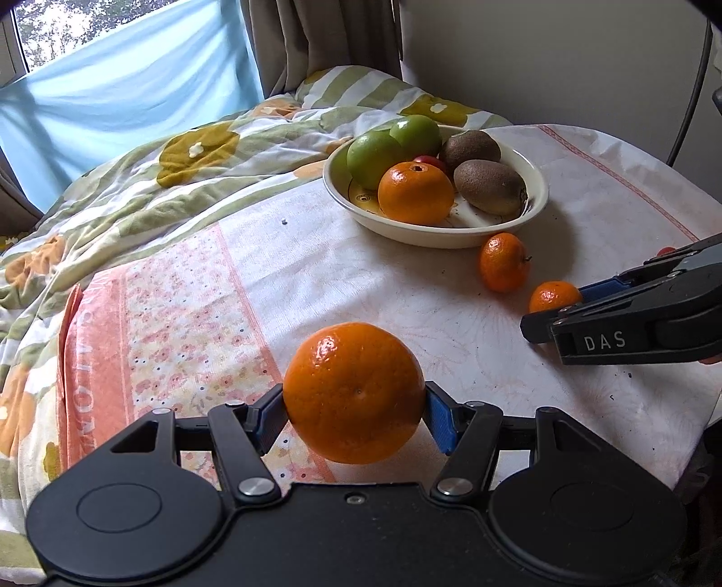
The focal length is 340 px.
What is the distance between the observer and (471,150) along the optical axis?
274 millimetres

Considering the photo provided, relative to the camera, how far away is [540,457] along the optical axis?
68mm

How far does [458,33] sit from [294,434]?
52.11 inches

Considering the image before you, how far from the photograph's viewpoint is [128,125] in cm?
99.2

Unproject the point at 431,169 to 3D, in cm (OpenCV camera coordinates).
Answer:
(5.8, -10.9, 23.5)

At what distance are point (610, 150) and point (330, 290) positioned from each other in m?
0.445

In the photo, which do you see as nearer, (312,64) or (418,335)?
(418,335)

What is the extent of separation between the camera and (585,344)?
0.110 m

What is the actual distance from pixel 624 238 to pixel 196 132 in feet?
3.356

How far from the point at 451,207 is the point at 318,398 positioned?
193 mm

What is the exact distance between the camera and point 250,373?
0.658 ft

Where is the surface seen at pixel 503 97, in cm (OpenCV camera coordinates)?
(50.1, -73.1, 88.4)

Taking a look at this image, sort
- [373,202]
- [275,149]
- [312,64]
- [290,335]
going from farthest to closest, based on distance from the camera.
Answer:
[312,64]
[275,149]
[373,202]
[290,335]

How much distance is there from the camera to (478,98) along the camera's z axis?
3.233 ft

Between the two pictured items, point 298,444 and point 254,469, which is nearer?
point 254,469

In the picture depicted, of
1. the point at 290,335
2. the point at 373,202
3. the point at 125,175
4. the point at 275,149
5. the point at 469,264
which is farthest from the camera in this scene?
the point at 125,175

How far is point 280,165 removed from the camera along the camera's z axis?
0.713 m

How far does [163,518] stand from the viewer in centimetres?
4.6

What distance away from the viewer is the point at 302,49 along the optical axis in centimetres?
91.9

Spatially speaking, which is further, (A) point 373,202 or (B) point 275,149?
(B) point 275,149

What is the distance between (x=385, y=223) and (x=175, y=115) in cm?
139.2

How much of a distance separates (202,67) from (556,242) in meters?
1.467

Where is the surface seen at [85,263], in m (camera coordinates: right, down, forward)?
(-0.619, -0.114, 0.581)
